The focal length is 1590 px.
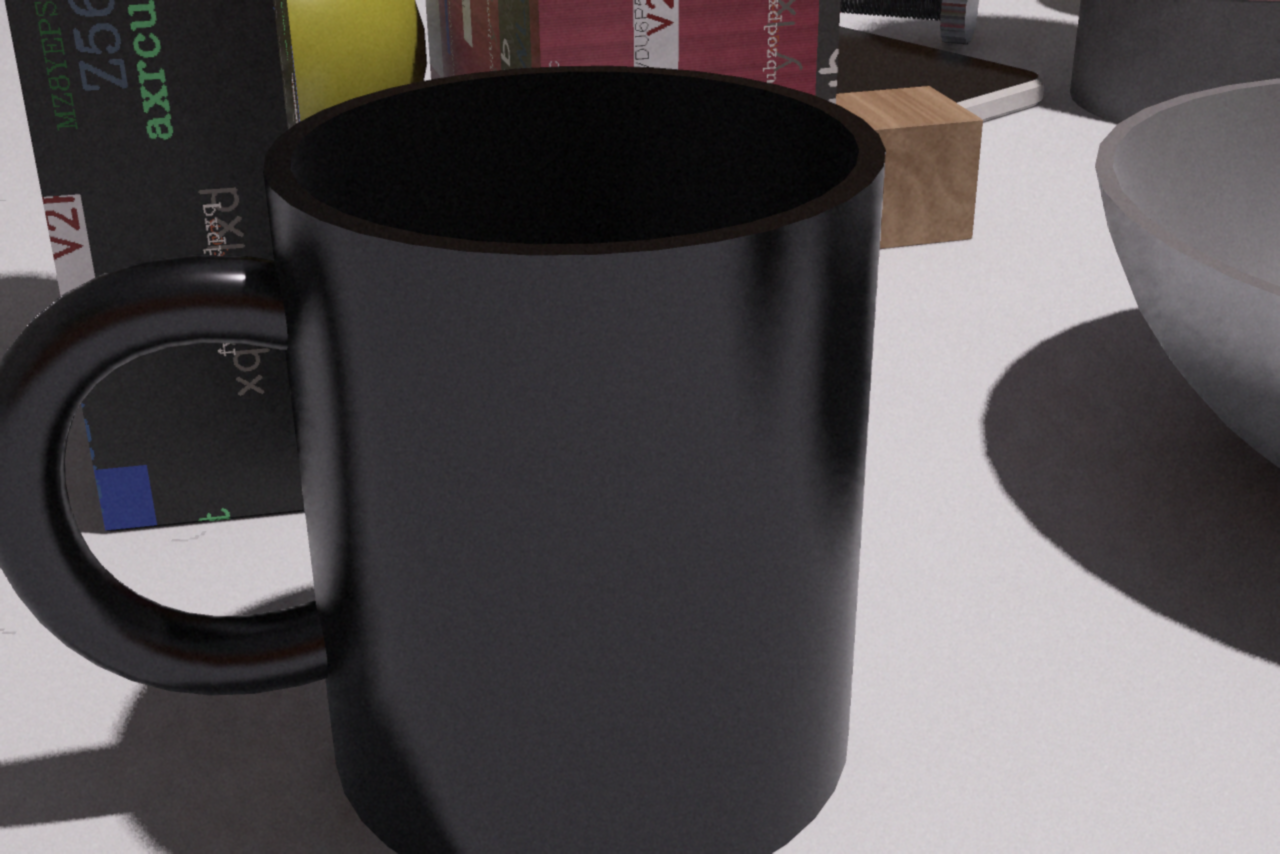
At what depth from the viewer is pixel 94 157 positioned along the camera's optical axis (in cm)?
23.9

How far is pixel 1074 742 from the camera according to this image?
21.6 cm

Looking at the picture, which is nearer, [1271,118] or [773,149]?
[773,149]

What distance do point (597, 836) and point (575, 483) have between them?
47 millimetres

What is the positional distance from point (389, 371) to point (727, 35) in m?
0.190

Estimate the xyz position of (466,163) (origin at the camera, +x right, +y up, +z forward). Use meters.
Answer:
(-0.023, 0.035, 0.213)

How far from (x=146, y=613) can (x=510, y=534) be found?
5.5cm

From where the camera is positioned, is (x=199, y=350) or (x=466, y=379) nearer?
(x=466, y=379)

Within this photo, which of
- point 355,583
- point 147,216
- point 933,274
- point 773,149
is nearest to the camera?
point 355,583

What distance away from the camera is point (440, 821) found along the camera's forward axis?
190 mm

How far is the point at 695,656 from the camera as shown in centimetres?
17.6

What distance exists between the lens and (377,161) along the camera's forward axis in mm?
204

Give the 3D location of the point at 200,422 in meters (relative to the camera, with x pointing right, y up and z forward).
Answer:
(-0.072, 0.001, 0.261)

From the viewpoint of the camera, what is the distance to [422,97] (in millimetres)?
206

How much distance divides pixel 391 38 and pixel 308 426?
0.788ft

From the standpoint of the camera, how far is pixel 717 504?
6.64 inches

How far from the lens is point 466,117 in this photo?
0.211m
